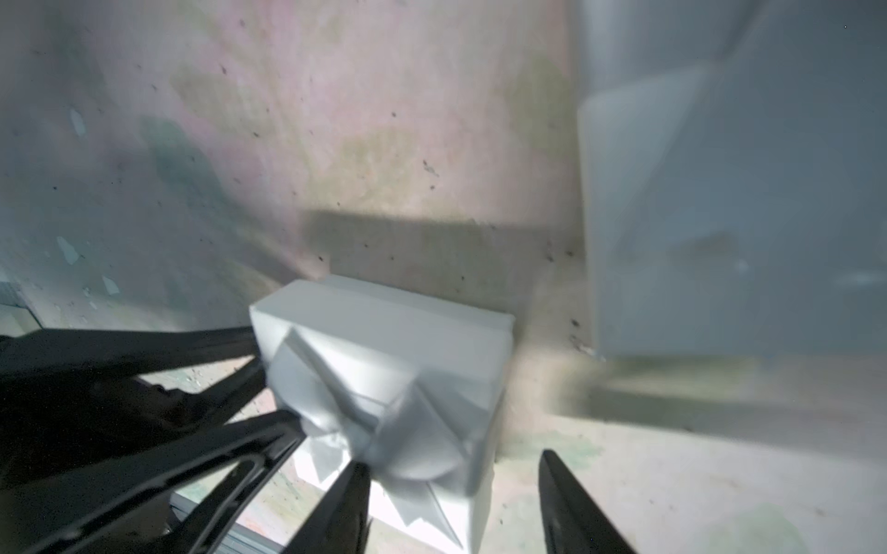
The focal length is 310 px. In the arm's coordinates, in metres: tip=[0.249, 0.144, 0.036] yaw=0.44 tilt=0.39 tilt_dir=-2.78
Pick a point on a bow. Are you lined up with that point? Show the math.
Bow: at (383, 432)
Going straight down, the gripper lands at: (449, 464)
Gap right in the picture ≈ -0.014 m
Gap up in the picture ≈ 0.020 m
Picture right, in the arm's axes = (cos(yaw), sin(yaw)) = (cos(0.44), sin(0.44)) = (0.905, 0.426)
Picture up, in the arm's axes = (-sin(yaw), cos(yaw)) = (-0.426, 0.905)
Move = gap right × picture right + gap up × picture up = -0.014 × (0.905, 0.426) + 0.020 × (-0.426, 0.905) = (-0.021, 0.012) m
New position = tip + move = (0.249, 0.144) + (-0.021, 0.012) = (0.228, 0.156) m
Length of the move = √((-0.021)² + 0.012²) = 0.024 m
Lined up (within 0.02 m)? 0.024 ≥ 0.02, so no
